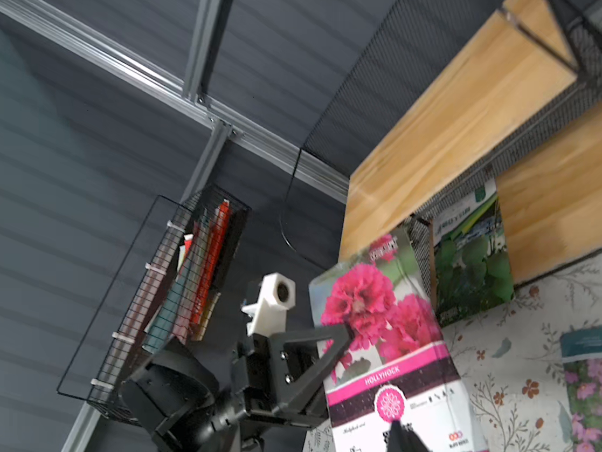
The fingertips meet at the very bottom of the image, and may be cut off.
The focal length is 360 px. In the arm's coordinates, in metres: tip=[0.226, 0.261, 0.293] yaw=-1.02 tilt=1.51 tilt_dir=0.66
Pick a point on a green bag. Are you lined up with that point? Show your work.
Green bag: at (472, 255)
Spot straight below the gripper: right of the image
Error right in the image ≈ -0.056 m
Error up in the image ≈ 0.333 m
Image right, in the arm's axes = (cos(yaw), sin(yaw)) = (cos(-1.02), sin(-1.02)) = (0.523, -0.852)
Image up, in the arm's axes = (-sin(yaw), cos(yaw)) = (0.852, 0.523)
Move = error right * image right + error up * image up = -0.056 * (0.523, -0.852) + 0.333 * (0.852, 0.523) = (0.254, 0.222) m
Goal = tip + move = (0.226, 0.261) + (0.254, 0.222) = (0.480, 0.483) m
Length of the move = sqrt(0.254^2 + 0.222^2) = 0.337 m
Lined up (within 0.02 m)? 0.337 >= 0.02, so no
